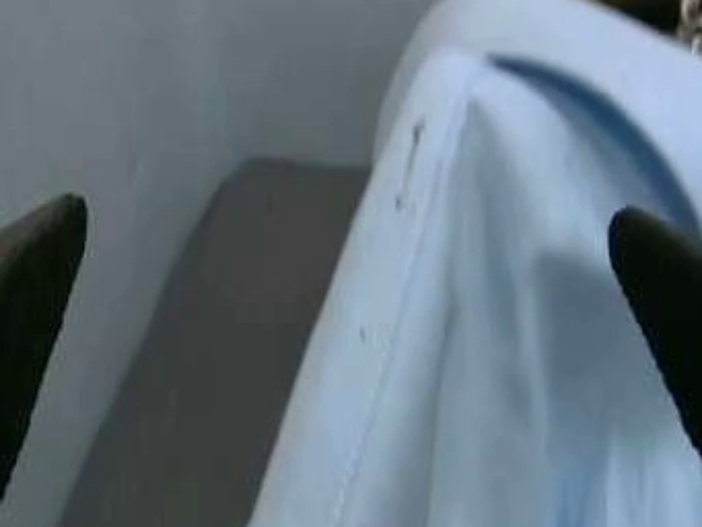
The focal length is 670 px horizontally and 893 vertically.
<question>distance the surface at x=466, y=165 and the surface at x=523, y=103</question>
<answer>1.6 centimeters</answer>
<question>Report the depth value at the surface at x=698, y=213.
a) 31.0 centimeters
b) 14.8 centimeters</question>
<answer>b)</answer>
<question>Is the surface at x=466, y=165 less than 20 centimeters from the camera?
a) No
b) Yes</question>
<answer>b)</answer>
